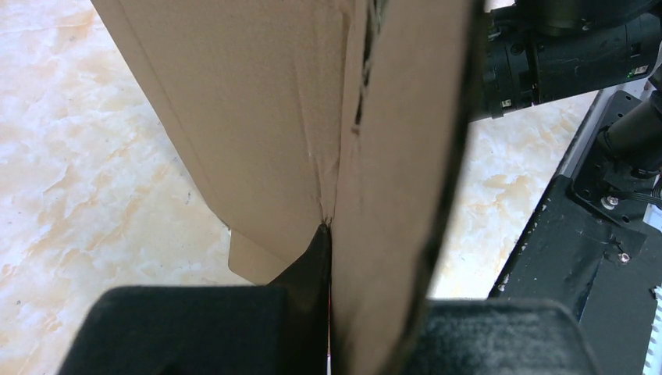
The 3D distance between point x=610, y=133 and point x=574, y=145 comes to 0.03 m.
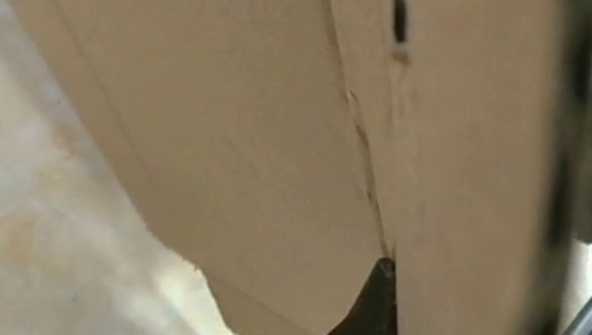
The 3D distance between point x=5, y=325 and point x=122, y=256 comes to 0.05 m.
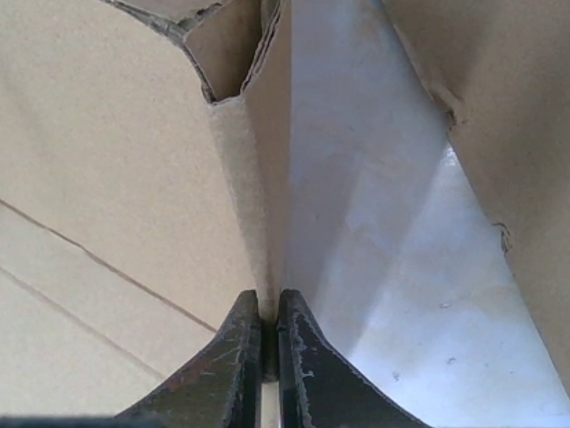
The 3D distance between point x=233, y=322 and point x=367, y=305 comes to 0.07 m.
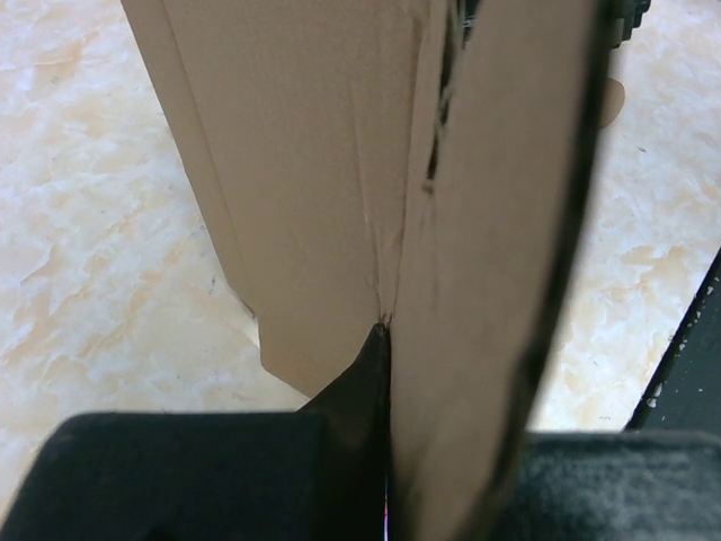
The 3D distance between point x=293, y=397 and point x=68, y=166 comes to 0.21 m.
